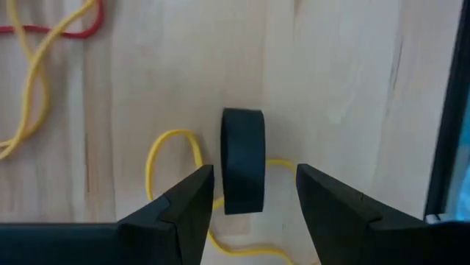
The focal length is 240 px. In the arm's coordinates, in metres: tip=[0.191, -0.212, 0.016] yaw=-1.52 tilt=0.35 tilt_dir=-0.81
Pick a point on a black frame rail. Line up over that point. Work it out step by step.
Black frame rail: pixel (448, 110)
Where the gripper would land: (255, 173)
Gap right in the image ≈ 0.157 m
Gap up in the image ≈ 0.028 m
Image right, in the arm's axes = (cos(yaw), sin(yaw)) = (cos(-1.52), sin(-1.52)) = (0.051, -0.999)
Image up, in the arm's axes = (-sin(yaw), cos(yaw)) = (0.999, 0.051)
Move = gap right * image right + gap up * image up = 0.157 * (0.051, -0.999) + 0.028 * (0.999, 0.051) = (0.036, -0.155) m
Target = tip + move = (0.191, -0.212) + (0.036, -0.155) = (0.227, -0.367) m
Length of the move = sqrt(0.036^2 + (-0.155)^2) = 0.159 m
Lined up already (within 0.02 m)? 0.159 >= 0.02, so no
